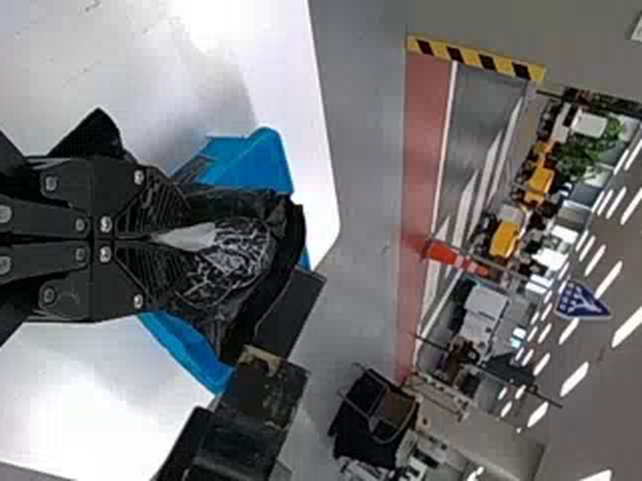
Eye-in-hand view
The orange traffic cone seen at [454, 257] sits 531 cm from the camera.
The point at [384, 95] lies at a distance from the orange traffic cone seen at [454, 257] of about 316 cm.
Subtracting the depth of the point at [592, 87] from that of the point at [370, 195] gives 96 cm.
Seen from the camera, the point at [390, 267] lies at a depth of 426 cm.
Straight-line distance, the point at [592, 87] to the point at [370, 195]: 146 cm.
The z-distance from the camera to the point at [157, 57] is 41 cm.
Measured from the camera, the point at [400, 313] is 554 cm away.
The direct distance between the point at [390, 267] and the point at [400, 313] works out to 148 cm.
